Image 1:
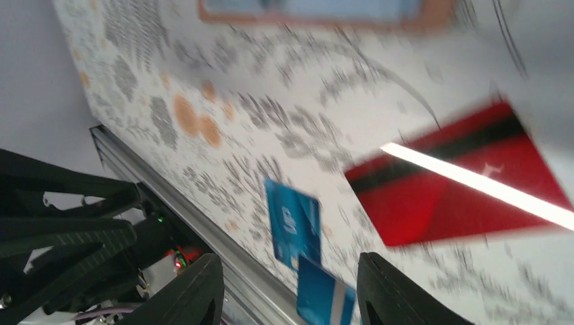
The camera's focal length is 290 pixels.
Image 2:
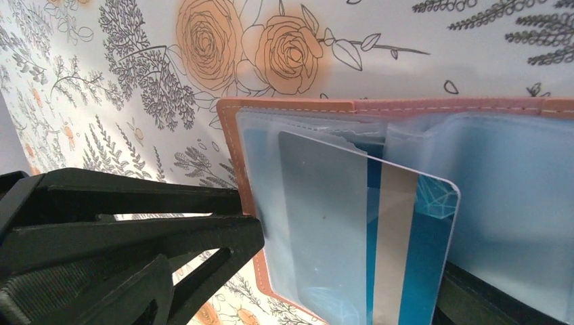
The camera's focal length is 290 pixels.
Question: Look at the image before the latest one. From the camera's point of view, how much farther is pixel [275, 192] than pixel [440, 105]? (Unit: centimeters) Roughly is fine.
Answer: Approx. 10 cm.

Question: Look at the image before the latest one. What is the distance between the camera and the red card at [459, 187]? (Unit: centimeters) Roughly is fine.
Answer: Approx. 13 cm.

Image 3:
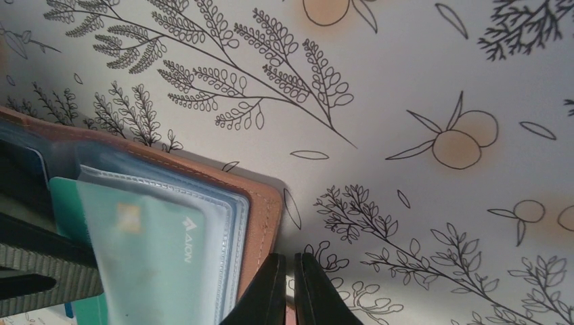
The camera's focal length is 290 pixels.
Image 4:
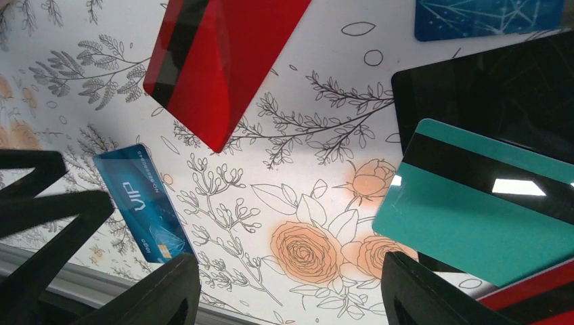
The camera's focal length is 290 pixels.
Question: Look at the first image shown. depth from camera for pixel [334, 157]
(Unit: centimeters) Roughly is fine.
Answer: Approx. 17 cm.

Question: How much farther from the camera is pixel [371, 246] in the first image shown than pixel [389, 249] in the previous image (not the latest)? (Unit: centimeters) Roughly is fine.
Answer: 9 cm.

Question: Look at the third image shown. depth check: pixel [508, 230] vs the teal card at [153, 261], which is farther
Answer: The teal card at [153, 261].

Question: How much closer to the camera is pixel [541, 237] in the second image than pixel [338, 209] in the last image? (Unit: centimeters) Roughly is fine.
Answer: 6 cm.

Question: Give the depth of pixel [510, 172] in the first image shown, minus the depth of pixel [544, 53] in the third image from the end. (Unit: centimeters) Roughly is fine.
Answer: 5 cm.

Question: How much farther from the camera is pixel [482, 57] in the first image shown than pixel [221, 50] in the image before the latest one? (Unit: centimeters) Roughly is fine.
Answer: 2 cm.

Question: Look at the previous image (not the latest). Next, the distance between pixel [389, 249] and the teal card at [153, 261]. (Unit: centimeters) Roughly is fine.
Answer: Approx. 8 cm.

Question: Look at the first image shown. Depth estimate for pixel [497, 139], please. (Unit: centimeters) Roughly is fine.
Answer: Approx. 11 cm.

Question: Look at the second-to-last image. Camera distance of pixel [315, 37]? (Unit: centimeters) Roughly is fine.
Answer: Approx. 7 cm.

